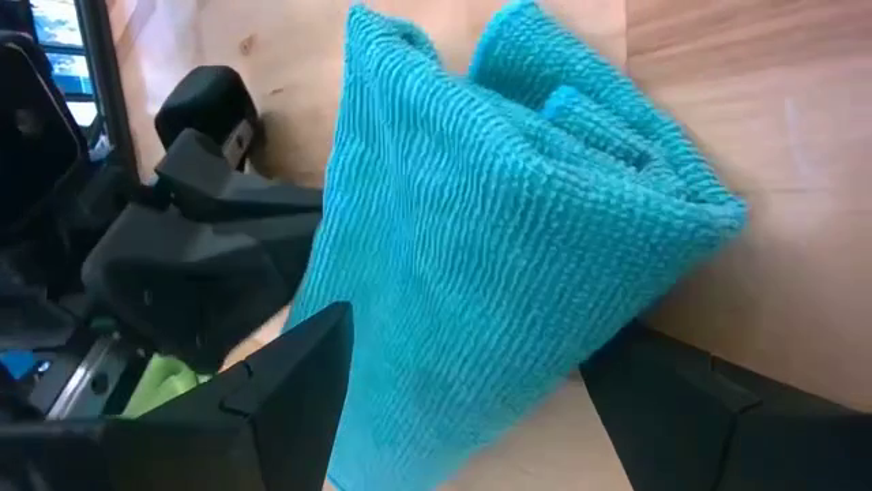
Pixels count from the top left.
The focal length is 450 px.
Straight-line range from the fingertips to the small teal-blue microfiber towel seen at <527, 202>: 43 millimetres.
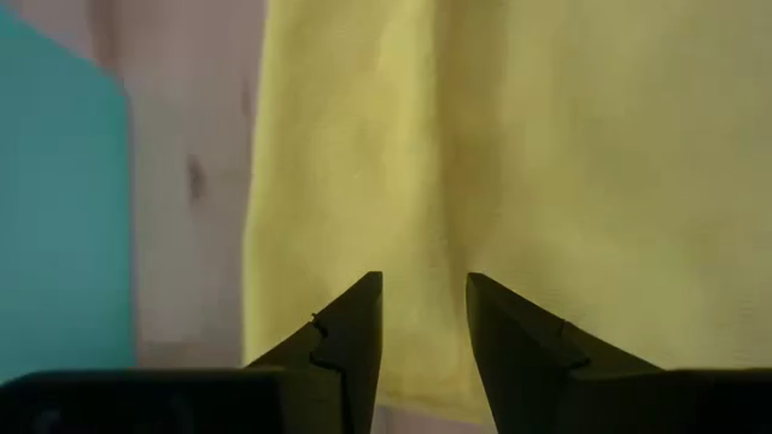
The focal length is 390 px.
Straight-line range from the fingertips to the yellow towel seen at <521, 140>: 63 millimetres.
